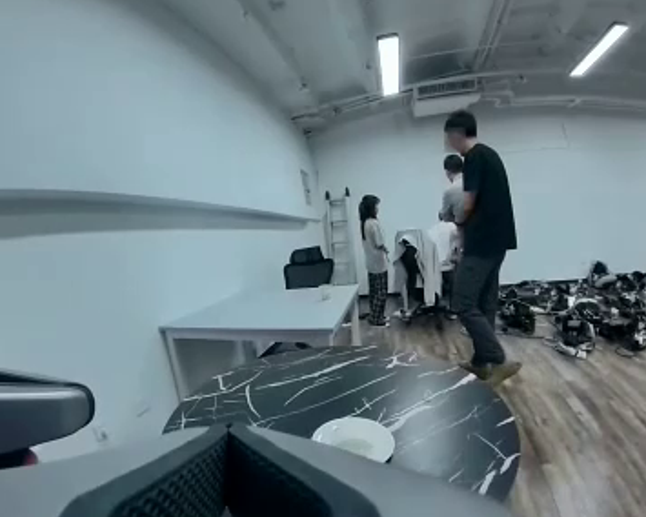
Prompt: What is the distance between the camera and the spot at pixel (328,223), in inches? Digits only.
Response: 188.2

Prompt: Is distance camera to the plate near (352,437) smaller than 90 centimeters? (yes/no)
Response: Yes.

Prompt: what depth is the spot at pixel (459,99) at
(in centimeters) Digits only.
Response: 372.4

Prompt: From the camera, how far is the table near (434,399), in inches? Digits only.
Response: 23.9

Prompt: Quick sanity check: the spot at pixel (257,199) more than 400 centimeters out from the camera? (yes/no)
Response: No.

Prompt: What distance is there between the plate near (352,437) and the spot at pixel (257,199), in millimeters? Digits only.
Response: 2322

